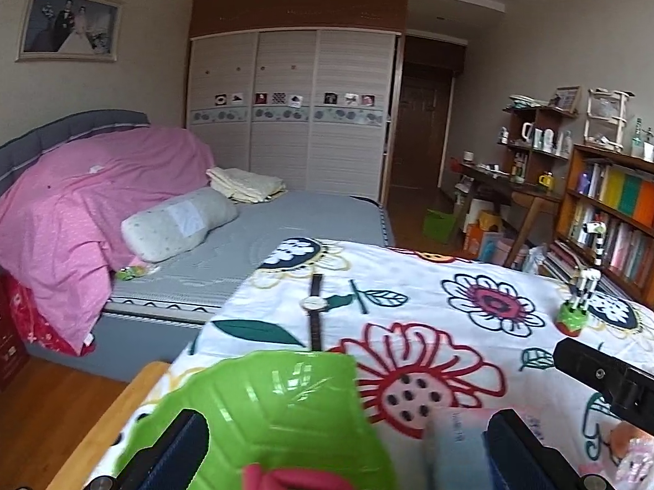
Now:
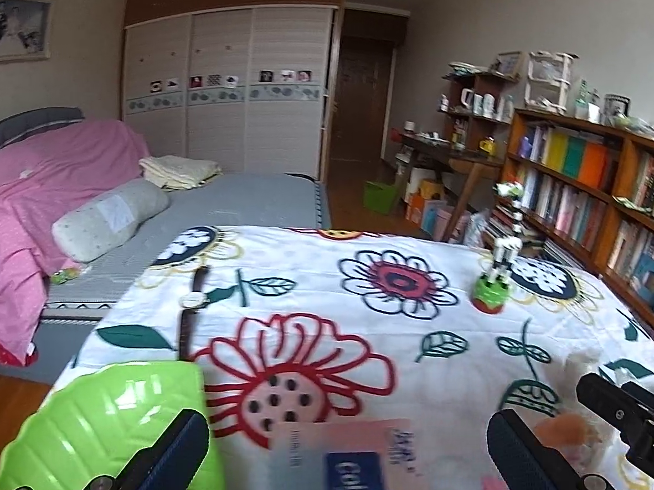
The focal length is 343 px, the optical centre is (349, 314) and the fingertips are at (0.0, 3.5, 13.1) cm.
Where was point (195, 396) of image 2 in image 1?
[350, 386]
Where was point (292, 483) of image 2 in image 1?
[459, 454]
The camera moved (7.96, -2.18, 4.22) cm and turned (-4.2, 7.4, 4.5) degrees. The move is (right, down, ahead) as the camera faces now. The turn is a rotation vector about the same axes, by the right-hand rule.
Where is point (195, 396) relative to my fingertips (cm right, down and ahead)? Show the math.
Same point in image 1: (350, 386)
Lens distortion: too large to triangulate
Depth ≈ 22.2 cm
Right of the camera ≈ -11.0 cm
Down from the camera ≈ 5.9 cm
Offset = (right, down, depth) − fingertips = (-11.0, 5.9, 22.2) − (0.0, 3.5, 13.1) = (-11.0, 2.4, 9.1) cm
Would closing now pinch that exact spot? no
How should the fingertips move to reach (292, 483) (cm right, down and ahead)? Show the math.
Same point in image 1: (459, 454)
Lens distortion: too large to triangulate
Depth ≈ 16.6 cm
Right of the camera ≈ -3.1 cm
Down from the camera ≈ 9.1 cm
Offset = (right, down, depth) − fingertips = (-3.1, 9.1, 16.6) − (0.0, 3.5, 13.1) = (-3.1, 5.6, 3.5) cm
Would closing now pinch that exact spot? no
